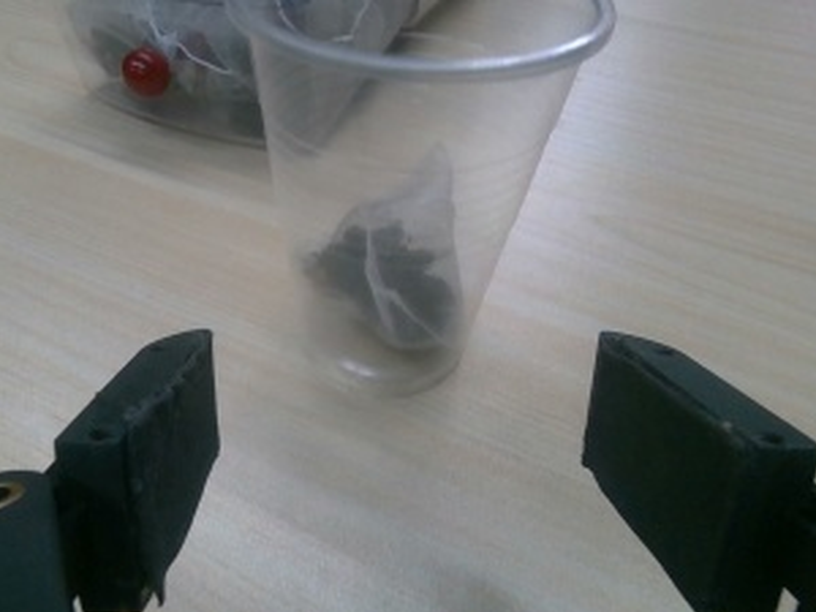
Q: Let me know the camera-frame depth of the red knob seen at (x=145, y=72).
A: 21.4cm
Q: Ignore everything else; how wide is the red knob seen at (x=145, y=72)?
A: 1.6cm
